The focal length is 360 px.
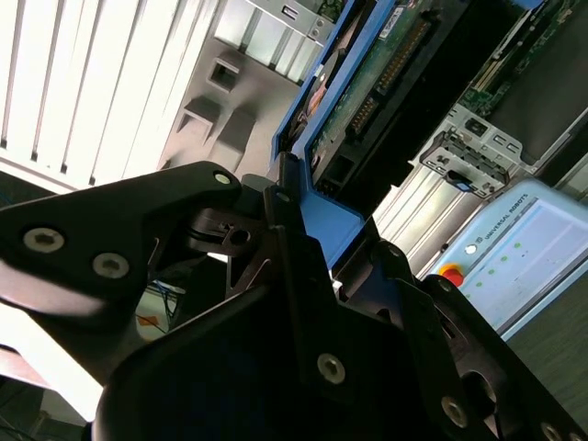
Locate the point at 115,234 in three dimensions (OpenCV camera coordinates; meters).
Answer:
(-0.037, 0.003, 0.076)

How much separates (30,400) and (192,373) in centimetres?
249.0

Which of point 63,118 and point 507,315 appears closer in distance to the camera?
point 63,118

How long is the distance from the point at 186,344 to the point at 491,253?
55.6 cm

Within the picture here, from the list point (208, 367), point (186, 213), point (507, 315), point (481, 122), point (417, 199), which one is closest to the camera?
point (208, 367)

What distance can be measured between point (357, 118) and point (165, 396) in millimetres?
112

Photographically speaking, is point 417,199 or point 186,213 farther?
point 417,199

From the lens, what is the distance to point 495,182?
1.204ft

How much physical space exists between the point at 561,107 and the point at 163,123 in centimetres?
44.2

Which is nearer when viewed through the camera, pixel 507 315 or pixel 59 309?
pixel 59 309

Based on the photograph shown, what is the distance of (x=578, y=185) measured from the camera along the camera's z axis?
51.5 centimetres

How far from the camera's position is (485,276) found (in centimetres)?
55.5

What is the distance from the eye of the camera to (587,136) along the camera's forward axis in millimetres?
305

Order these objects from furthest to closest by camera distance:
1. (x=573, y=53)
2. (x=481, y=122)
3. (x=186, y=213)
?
(x=573, y=53) > (x=481, y=122) > (x=186, y=213)

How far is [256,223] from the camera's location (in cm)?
11.5

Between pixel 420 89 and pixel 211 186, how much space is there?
79 millimetres

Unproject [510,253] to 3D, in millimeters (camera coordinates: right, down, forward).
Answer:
(321, 51, 533)

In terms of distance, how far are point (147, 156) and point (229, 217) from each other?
0.437 m

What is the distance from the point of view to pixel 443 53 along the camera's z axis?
0.396 feet

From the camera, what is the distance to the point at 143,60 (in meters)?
0.435

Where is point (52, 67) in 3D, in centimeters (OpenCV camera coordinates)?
(-29.4, -18.5, 44.0)

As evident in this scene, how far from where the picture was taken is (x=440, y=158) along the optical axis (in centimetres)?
35.6

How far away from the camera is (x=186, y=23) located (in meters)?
0.414
